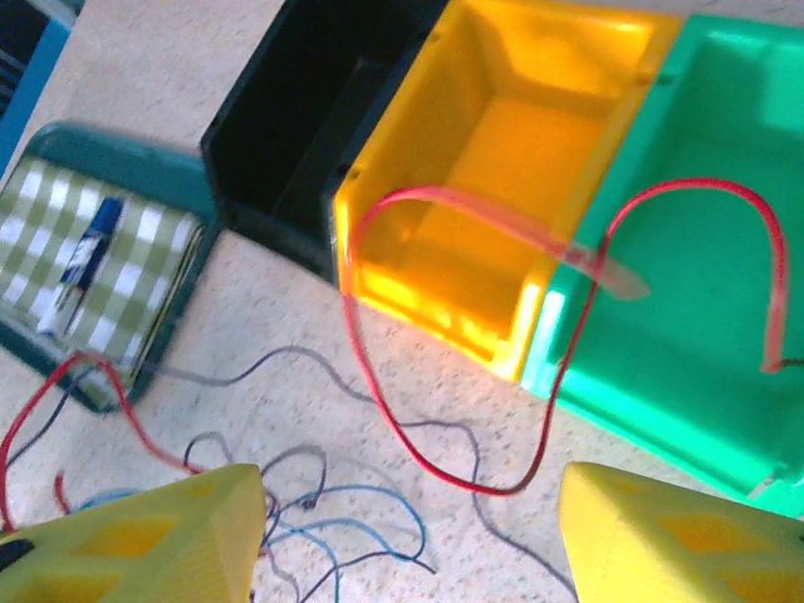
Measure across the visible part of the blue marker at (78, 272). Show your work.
Real size: about 12.8 cm
Opposite edges: (49, 334), (115, 198)
Apparent size = sqrt((115 - 49)^2 + (334 - 198)^2) = 151 px
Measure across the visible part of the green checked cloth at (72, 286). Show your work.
Real size: about 15.7 cm
Opposite edges: (47, 350), (112, 185)
Apparent size = sqrt((112 - 47)^2 + (350 - 185)^2) = 177 px
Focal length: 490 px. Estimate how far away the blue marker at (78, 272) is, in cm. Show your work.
Distance = focal length * real size / apparent size = 490 * 12.8 / 151 = 41.5 cm
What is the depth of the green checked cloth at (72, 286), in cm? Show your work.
Distance = focal length * real size / apparent size = 490 * 15.7 / 177 = 43.5 cm
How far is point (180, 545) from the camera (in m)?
0.063
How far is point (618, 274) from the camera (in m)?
0.258
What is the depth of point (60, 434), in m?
0.404
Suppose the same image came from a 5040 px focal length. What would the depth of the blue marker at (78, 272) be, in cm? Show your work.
Distance = focal length * real size / apparent size = 5040 * 12.8 / 151 = 427.2 cm
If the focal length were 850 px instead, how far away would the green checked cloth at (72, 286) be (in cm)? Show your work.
Distance = focal length * real size / apparent size = 850 * 15.7 / 177 = 75.4 cm
